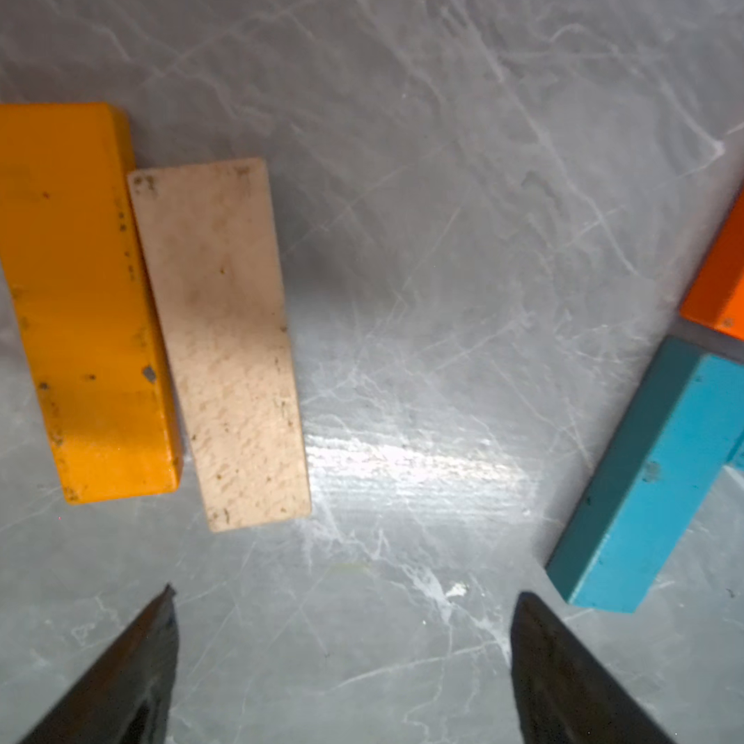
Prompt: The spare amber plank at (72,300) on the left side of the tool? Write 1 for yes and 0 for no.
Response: 1

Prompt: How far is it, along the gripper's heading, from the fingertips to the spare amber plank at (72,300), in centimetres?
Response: Approximately 4 cm.

